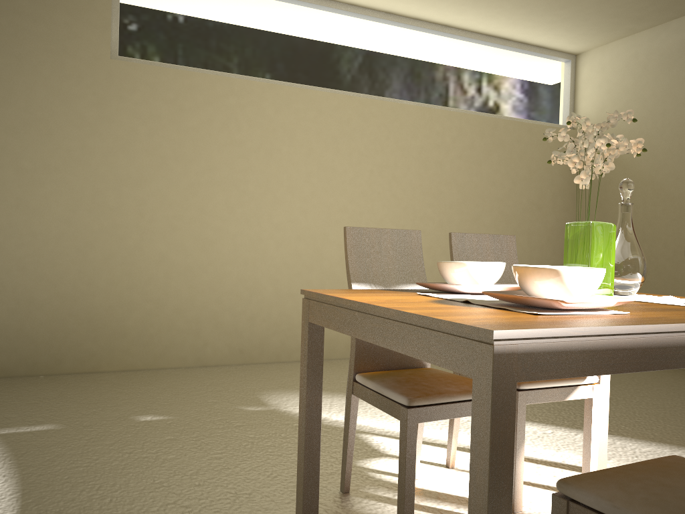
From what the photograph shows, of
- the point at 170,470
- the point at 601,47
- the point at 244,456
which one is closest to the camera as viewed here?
the point at 170,470

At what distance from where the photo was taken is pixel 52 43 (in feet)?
13.1

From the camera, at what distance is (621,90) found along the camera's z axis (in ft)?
18.4

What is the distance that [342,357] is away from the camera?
16.3 ft

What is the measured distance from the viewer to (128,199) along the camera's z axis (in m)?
4.23

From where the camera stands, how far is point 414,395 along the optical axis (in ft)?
6.17

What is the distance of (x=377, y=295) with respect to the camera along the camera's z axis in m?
1.84

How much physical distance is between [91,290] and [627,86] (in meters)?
4.98

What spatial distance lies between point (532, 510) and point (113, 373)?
3053mm

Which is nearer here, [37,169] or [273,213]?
[37,169]

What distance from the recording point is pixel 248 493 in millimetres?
2230

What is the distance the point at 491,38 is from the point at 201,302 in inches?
144

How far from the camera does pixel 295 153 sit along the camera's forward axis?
4750 mm

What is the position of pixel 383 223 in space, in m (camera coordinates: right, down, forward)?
(0.35, -0.28, 5.10)

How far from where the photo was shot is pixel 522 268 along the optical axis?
1.52m

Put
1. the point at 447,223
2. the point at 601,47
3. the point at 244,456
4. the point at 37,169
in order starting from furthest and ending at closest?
the point at 601,47 → the point at 447,223 → the point at 37,169 → the point at 244,456

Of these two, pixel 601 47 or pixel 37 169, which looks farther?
pixel 601 47

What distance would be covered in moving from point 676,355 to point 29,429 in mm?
2833

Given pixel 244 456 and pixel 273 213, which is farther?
pixel 273 213

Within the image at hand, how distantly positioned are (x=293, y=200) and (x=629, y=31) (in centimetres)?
349

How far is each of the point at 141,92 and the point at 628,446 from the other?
3.79m

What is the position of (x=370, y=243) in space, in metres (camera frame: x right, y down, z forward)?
(0.11, -0.05, 2.32)

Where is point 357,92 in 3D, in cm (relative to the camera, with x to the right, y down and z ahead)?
(13, -142, 509)
